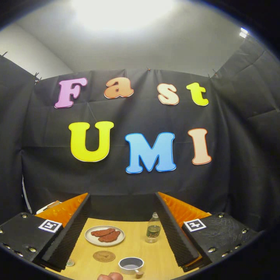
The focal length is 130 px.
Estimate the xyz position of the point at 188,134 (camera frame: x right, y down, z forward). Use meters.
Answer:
(0.343, -0.048, 0.865)

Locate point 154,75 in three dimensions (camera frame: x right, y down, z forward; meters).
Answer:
(0.138, -0.639, 0.966)

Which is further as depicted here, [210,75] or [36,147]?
[210,75]

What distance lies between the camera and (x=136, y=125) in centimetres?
84.7

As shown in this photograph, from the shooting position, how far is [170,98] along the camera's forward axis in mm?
923

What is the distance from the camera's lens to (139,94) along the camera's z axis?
2.956 ft

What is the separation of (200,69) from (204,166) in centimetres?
213.2

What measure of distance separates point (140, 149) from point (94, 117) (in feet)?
1.318

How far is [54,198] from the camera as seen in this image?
0.678 m

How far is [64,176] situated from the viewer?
0.722 meters

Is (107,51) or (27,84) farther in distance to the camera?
(107,51)

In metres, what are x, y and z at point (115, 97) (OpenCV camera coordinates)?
(-0.175, -0.359, 0.883)

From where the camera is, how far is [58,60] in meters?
1.439

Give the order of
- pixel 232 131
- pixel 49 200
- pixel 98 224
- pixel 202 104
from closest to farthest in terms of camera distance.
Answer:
pixel 98 224 < pixel 49 200 < pixel 232 131 < pixel 202 104

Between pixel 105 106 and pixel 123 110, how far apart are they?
13.8 cm

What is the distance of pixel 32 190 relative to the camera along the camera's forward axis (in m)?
0.656

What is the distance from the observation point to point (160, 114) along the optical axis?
0.880m

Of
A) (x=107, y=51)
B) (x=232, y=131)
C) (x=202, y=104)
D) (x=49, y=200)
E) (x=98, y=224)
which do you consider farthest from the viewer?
(x=107, y=51)

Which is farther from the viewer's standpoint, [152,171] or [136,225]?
[152,171]

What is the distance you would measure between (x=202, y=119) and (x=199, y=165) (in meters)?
0.399

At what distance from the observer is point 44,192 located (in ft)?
2.214

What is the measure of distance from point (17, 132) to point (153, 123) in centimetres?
104.5

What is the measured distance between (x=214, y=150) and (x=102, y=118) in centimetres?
87.1
